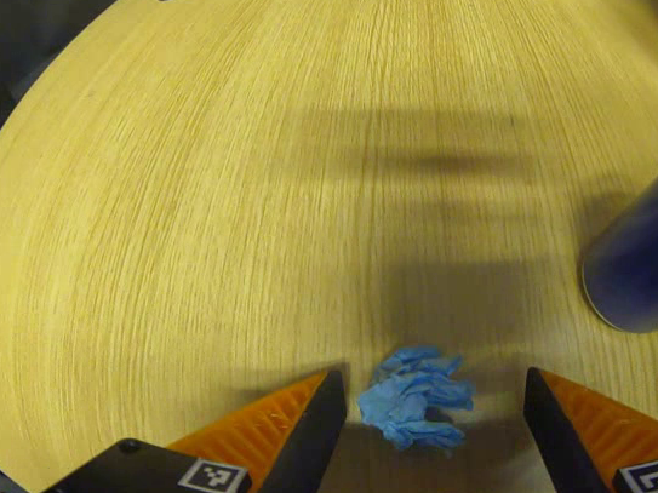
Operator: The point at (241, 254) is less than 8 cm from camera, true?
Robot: no
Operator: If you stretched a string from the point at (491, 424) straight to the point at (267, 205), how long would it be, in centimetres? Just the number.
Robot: 15.9
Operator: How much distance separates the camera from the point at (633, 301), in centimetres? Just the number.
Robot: 12.0
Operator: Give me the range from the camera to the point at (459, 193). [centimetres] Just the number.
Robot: 18.4
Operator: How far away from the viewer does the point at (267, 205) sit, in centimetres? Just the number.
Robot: 19.8
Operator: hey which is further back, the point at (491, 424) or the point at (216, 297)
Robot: point at (216, 297)
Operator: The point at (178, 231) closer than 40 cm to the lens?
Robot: yes
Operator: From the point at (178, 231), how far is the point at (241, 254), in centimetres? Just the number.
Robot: 4.3
